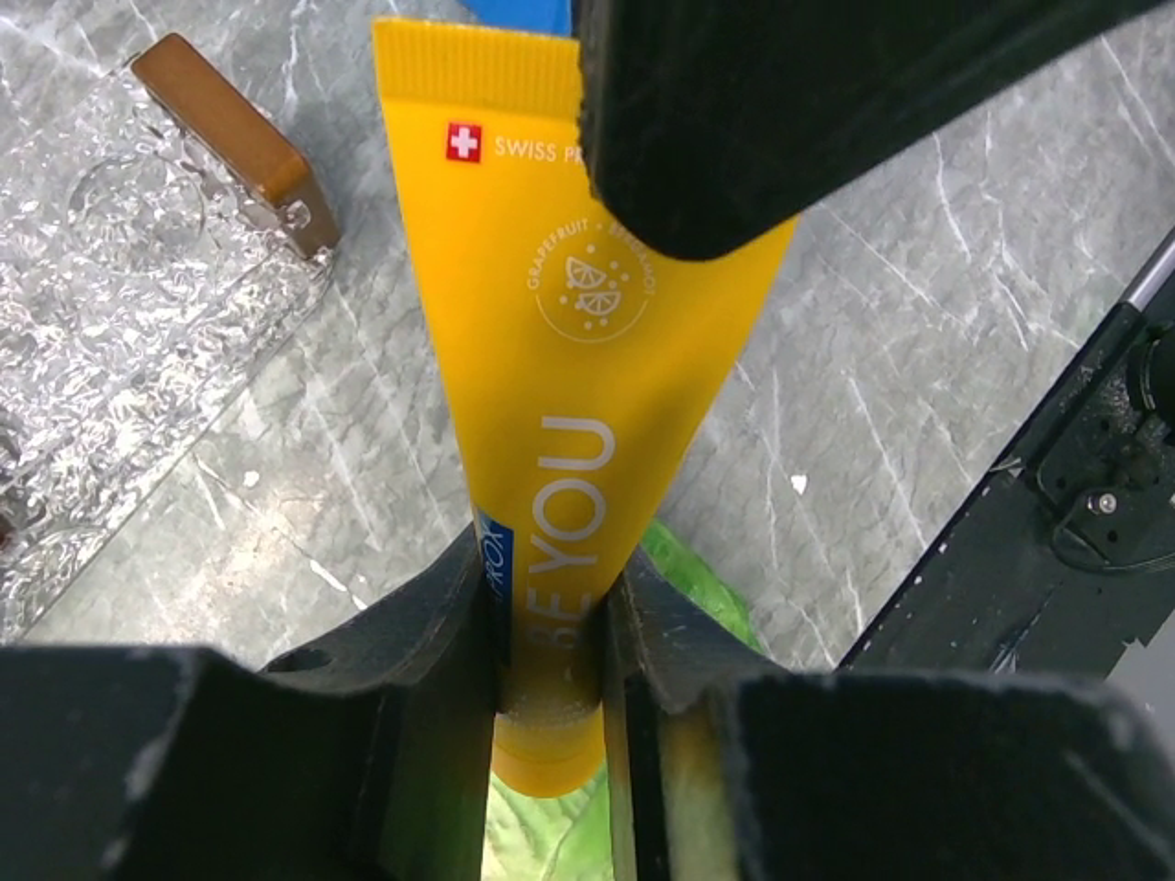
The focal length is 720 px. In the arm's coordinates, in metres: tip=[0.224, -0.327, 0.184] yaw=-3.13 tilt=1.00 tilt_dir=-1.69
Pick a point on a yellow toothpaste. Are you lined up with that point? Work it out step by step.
Yellow toothpaste: pixel (570, 369)
Going straight down, the gripper lands at: (556, 530)
Error right in the picture ≈ -0.010 m
Error up in the picture ≈ 0.020 m
Picture right, in the arm's axes = (cos(yaw), sin(yaw)) = (cos(-3.13), sin(-3.13)) = (-1.000, -0.012)
Picture up, in the arm's axes = (-sin(yaw), cos(yaw)) = (0.012, -1.000)
Move = error right × picture right + error up × picture up = -0.010 × (-1.000, -0.012) + 0.020 × (0.012, -1.000) = (0.010, -0.020) m
Target = tip + move = (0.224, -0.327) + (0.010, -0.020) = (0.234, -0.347) m
Distance to move = √(0.010² + (-0.020)²) = 0.022 m
Lined up (within 0.02 m)? 0.022 ≥ 0.02, so no
